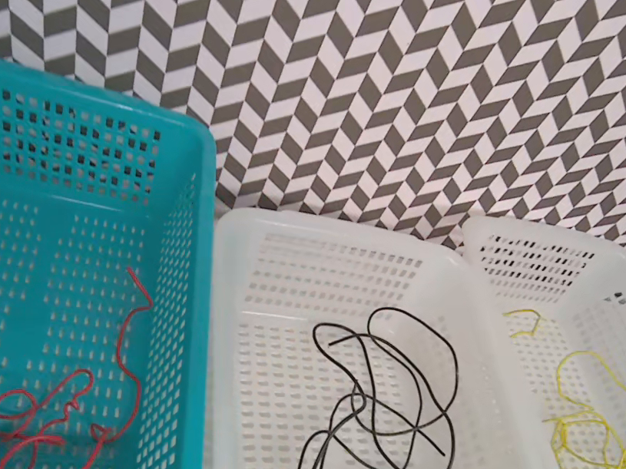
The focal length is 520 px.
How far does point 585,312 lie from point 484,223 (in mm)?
218

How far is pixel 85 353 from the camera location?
43.6cm

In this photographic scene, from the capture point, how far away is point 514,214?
67.1 cm

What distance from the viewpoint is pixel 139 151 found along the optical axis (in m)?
0.500

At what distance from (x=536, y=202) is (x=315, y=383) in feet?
1.156

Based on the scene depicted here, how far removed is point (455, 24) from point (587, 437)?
451 millimetres

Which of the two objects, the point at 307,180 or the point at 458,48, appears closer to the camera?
the point at 458,48

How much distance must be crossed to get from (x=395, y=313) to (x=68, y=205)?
365mm

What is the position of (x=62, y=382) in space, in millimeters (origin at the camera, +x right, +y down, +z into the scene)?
(-209, 118, 407)

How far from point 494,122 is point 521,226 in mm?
124

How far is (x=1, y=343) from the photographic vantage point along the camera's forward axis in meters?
0.412

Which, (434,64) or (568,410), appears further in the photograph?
(568,410)

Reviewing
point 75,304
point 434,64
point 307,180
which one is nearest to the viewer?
point 75,304

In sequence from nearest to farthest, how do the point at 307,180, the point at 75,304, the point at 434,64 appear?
the point at 75,304 → the point at 434,64 → the point at 307,180

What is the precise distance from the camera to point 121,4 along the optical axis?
0.440 metres

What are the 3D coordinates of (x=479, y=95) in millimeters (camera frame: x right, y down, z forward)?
(163, -125, 543)

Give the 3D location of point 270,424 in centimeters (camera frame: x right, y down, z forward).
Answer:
(-3.9, 16.4, 45.8)

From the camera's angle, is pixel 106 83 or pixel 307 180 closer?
pixel 106 83

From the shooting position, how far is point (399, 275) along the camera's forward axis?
1.793ft

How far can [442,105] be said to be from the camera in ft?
1.788

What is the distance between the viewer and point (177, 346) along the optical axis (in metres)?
0.379

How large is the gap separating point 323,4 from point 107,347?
0.339 metres

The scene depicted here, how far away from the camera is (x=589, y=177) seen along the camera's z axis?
0.641m
